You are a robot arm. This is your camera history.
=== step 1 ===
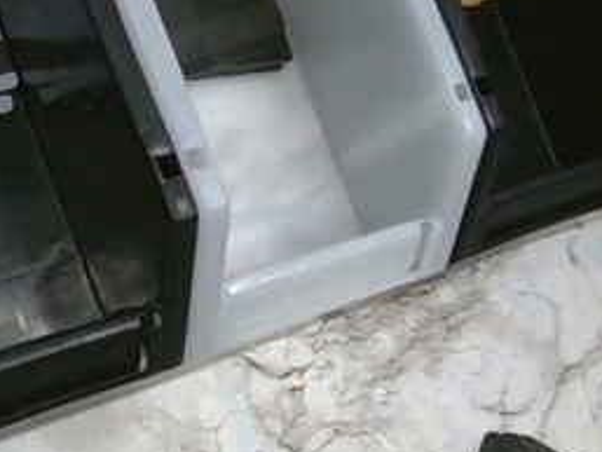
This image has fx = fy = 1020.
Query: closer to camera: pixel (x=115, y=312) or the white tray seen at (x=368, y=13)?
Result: pixel (x=115, y=312)
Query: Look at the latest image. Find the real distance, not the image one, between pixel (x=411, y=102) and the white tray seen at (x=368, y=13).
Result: 0.038 m
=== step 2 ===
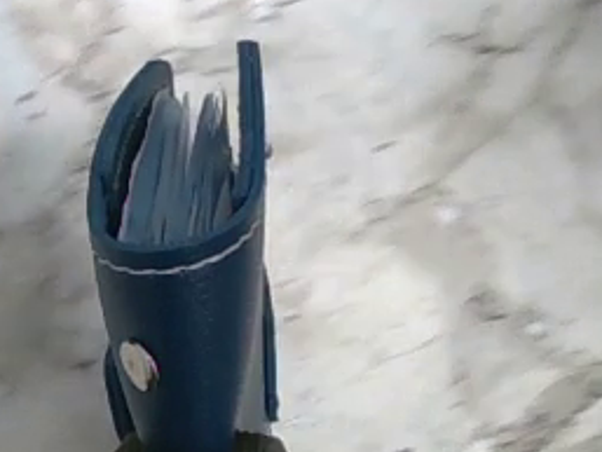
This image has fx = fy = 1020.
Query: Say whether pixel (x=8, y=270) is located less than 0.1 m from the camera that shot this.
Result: nope
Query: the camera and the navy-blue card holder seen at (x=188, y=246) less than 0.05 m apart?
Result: nope
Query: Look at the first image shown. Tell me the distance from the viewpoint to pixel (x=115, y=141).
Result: 0.316 m
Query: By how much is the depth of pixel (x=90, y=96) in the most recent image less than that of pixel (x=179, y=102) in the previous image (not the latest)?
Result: 0.083 m
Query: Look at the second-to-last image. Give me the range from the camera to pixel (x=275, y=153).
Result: 0.419 m
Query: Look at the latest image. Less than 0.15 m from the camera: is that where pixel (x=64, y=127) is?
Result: nope
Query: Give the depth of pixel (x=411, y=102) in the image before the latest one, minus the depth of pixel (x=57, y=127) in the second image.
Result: 0.161 m
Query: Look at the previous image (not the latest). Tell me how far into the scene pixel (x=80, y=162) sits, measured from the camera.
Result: 0.341 m
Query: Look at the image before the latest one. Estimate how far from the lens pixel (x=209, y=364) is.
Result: 0.379 m
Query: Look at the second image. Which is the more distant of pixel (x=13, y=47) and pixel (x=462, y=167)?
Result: pixel (x=462, y=167)
